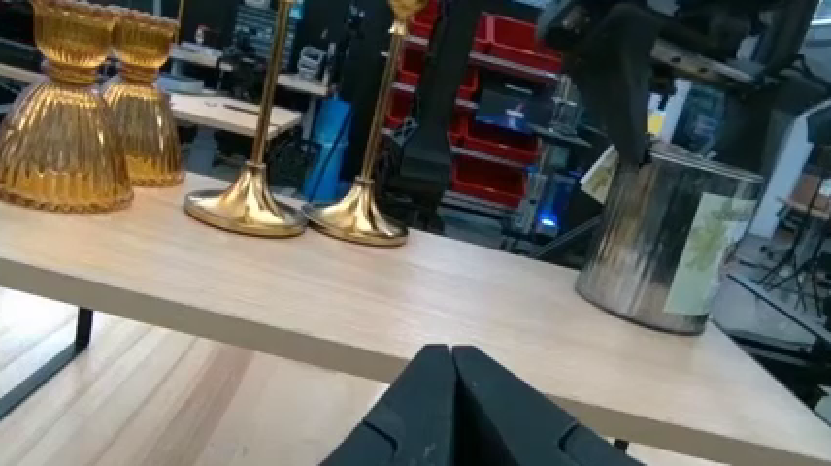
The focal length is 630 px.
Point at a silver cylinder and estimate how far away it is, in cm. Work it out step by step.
Pixel: (682, 204)
Endpoints: (638, 321), (697, 158)
Apparent size = sqrt((697 - 638)^2 + (321 - 158)^2) = 173 px
Physical size: about 9.0 cm
Distance from the camera = focal length * physical size / apparent size = 630 * 9.0 / 173 = 32.8 cm
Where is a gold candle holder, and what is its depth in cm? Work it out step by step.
Pixel: (55, 164)
Endpoints: (50, 209), (105, 8)
Apparent size = sqrt((105 - 50)^2 + (209 - 8)^2) = 208 px
Physical size: about 9.6 cm
Distance from the camera = focal length * physical size / apparent size = 630 * 9.6 / 208 = 29.1 cm
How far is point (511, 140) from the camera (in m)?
4.788
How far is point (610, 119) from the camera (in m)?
0.352
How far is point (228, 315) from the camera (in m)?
0.231
